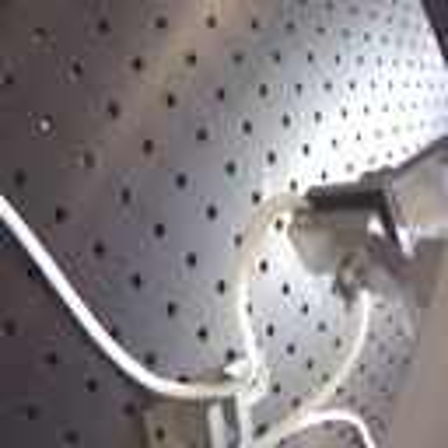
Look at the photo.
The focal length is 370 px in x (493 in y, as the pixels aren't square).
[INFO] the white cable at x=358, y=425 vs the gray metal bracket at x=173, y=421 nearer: The gray metal bracket.
